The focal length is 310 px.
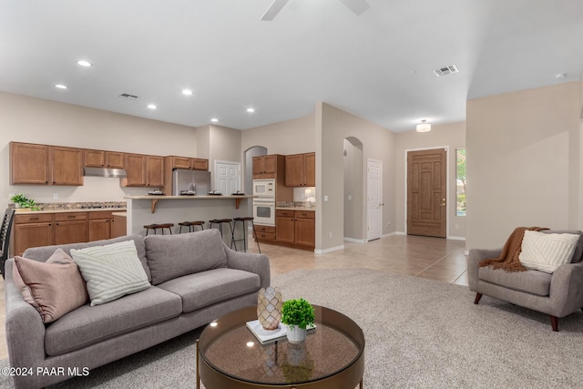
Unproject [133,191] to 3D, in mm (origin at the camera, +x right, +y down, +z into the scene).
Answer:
(-3705, -64, 7199)

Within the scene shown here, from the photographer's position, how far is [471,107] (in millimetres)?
5730

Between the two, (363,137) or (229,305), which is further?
(363,137)

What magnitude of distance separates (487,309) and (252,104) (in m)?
5.15

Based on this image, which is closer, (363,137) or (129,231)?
(129,231)

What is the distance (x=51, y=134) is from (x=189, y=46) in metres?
4.10

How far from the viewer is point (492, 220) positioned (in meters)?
5.53

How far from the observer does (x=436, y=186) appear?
832 centimetres

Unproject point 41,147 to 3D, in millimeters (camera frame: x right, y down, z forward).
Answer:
(-4640, -879, 5699)

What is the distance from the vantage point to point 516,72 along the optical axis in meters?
4.49

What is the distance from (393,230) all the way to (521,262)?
5.99m

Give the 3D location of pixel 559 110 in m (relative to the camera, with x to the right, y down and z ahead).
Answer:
(4.30, -1.34, 4.92)

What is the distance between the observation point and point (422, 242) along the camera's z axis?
7578 mm

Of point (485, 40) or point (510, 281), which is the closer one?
point (510, 281)

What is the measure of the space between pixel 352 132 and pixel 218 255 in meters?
5.00

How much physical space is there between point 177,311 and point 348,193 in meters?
6.37

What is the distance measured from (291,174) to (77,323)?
19.0 ft

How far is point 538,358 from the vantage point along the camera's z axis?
2279 mm

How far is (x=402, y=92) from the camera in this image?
18.0ft

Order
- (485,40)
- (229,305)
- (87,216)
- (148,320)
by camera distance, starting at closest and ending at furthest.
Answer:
(148,320)
(229,305)
(485,40)
(87,216)

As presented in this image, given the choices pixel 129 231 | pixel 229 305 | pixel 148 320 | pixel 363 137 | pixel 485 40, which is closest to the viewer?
pixel 148 320

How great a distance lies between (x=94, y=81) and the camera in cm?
493

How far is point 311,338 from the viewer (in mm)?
1754
